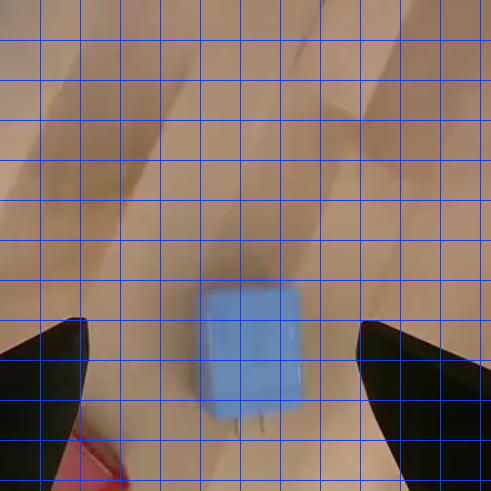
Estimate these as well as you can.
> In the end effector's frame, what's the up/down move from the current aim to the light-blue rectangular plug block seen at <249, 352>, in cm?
5.2 down
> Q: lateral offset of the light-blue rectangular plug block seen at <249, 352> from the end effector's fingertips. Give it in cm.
2.1 right
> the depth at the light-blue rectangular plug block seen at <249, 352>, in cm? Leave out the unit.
20.2
